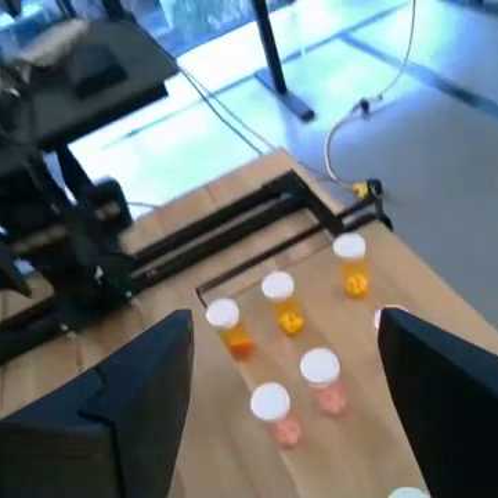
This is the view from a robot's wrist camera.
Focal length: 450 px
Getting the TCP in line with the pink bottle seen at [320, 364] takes 0.037 meters to the right and 0.127 meters down.
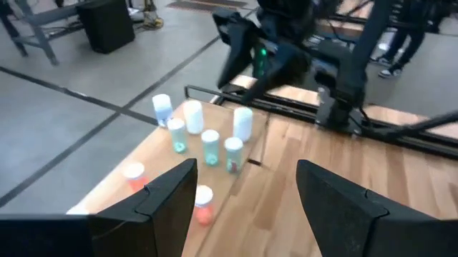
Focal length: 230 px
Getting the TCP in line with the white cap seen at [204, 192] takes 0.043 meters to the left and 0.115 meters down.
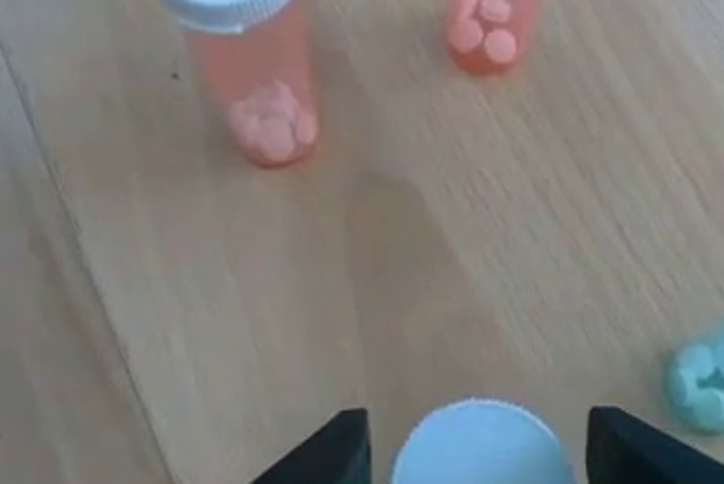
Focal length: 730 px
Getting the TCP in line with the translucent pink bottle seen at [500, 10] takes 0.008 meters to the right and 0.063 meters up.
